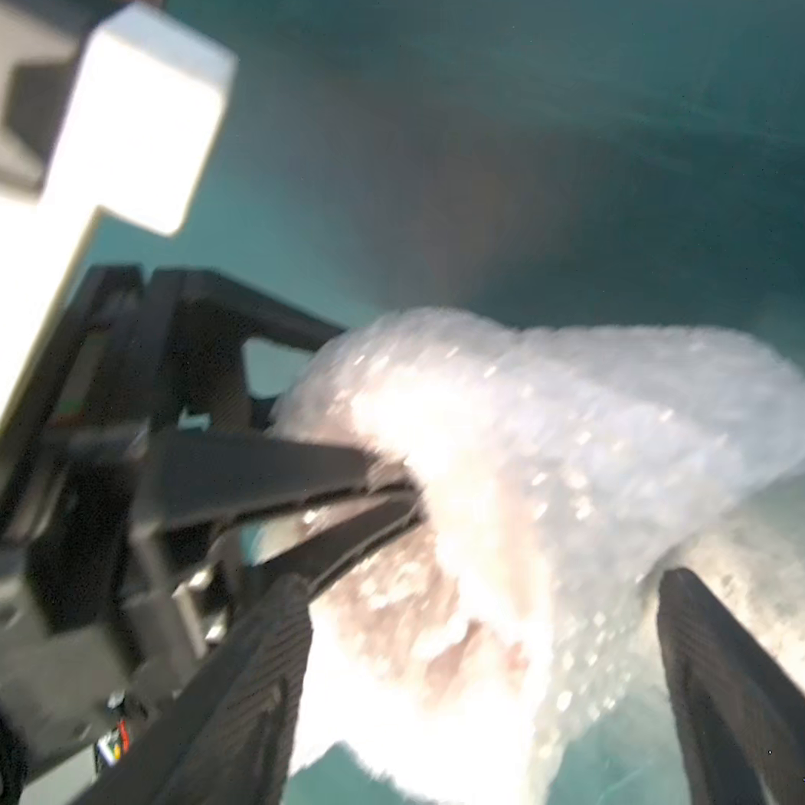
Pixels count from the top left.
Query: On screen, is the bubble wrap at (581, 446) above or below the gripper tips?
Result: above
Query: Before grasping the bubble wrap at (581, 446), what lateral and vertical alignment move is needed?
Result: right: 0.9 inches, up: 0.8 inches
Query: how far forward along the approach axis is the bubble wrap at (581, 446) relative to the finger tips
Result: 1.0 inches
